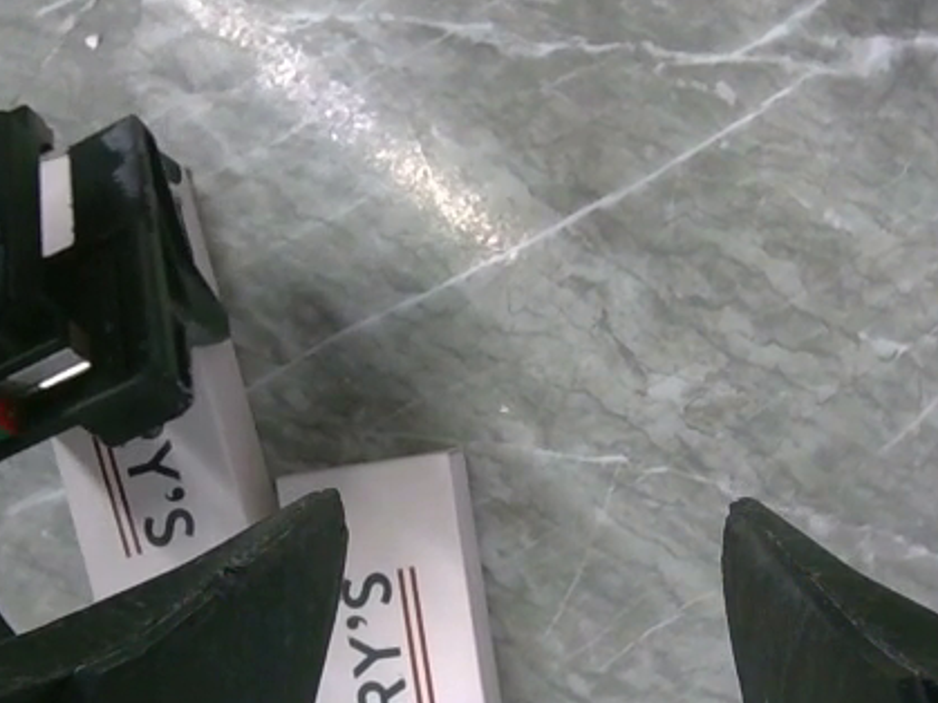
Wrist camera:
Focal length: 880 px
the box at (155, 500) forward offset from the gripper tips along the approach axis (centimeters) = 7.5
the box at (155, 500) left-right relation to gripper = left
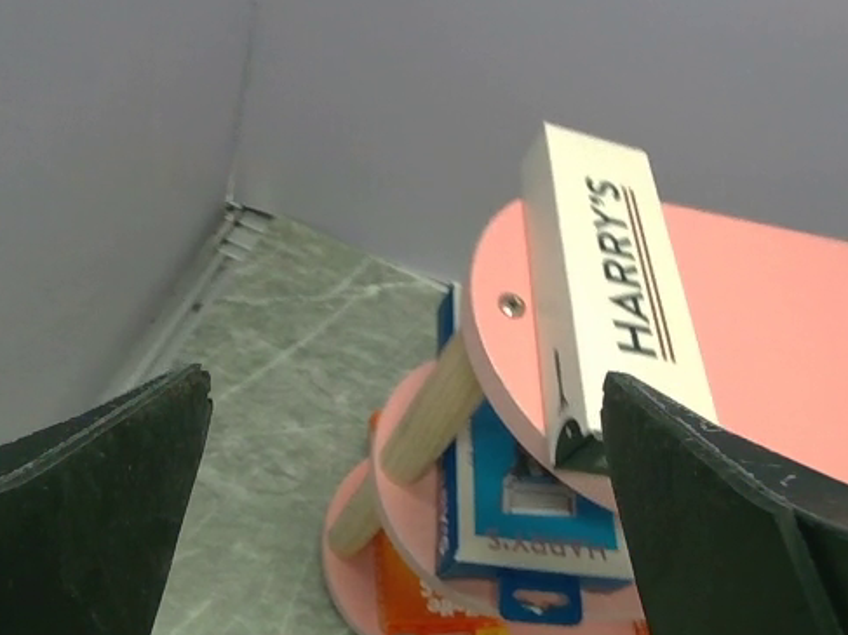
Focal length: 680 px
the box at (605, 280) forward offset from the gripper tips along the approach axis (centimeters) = 10.1
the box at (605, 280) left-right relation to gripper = right
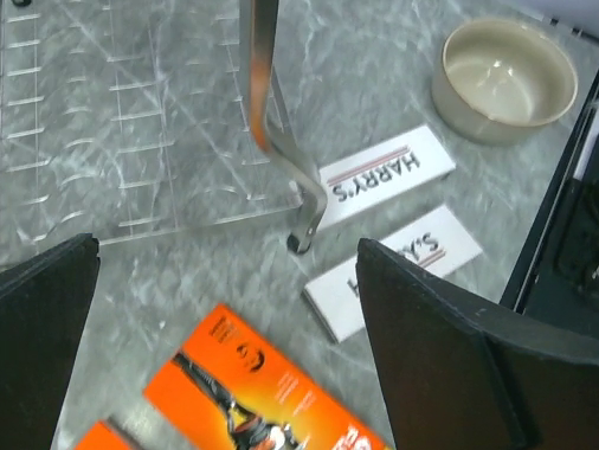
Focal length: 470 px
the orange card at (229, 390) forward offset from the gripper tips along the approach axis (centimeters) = 3.6
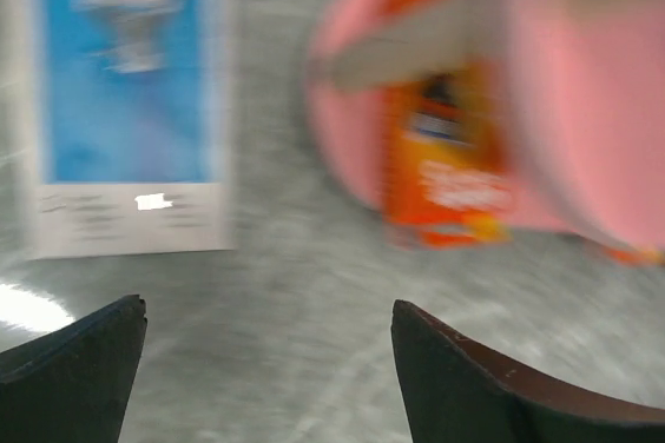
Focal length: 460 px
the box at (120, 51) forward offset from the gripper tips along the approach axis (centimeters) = 16.0
